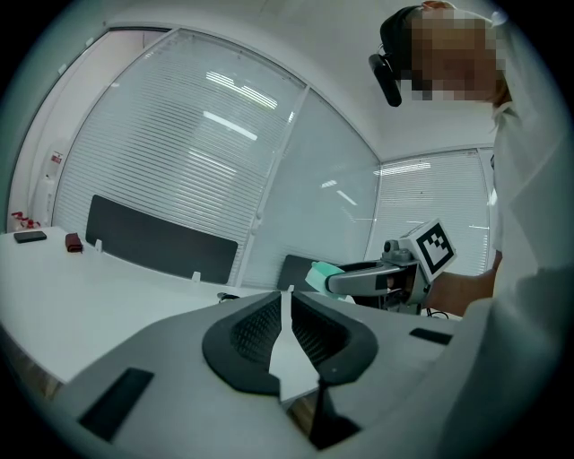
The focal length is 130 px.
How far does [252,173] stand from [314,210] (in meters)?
0.486

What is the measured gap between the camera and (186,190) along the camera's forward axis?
21.89 inches

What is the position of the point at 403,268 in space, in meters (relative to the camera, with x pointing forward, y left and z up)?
(0.138, -0.149, -0.053)

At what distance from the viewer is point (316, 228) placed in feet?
3.169

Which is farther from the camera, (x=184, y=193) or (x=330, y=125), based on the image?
(x=330, y=125)

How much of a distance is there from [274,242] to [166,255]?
57.9 centimetres

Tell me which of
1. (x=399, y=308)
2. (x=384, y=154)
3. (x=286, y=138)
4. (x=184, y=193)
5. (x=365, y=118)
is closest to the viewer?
(x=399, y=308)

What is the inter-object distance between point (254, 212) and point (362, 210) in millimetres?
1098

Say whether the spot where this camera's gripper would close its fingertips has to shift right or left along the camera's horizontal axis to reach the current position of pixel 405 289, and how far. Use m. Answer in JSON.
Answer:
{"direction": "right", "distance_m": 0.155}

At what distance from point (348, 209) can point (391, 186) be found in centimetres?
77.2

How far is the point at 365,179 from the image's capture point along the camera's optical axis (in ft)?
4.190

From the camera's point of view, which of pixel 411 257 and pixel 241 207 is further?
pixel 241 207

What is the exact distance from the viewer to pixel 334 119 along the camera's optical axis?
101.8 centimetres

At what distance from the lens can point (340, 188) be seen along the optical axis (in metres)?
1.074

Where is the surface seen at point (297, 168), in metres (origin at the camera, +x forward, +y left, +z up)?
(0.858, -0.071, 0.398)

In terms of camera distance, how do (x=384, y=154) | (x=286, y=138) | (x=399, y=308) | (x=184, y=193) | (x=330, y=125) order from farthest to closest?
(x=384, y=154), (x=330, y=125), (x=286, y=138), (x=184, y=193), (x=399, y=308)

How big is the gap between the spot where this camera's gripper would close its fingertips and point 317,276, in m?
0.086

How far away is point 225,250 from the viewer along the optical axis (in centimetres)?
63.9

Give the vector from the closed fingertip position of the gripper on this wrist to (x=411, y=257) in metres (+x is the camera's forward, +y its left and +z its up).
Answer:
(0.039, -0.167, 0.011)

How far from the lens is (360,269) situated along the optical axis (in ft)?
0.722

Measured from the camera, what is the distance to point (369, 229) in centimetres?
137.4

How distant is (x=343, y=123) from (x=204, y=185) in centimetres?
134.3

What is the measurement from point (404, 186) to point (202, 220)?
187.7 centimetres

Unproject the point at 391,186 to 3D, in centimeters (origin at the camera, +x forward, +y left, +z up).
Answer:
(131.9, -122.6, 47.8)

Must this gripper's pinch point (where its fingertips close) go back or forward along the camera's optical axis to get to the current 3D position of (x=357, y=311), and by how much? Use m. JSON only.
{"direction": "back", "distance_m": 0.041}

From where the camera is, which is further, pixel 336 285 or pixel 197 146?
pixel 197 146

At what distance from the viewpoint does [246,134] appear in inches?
26.51
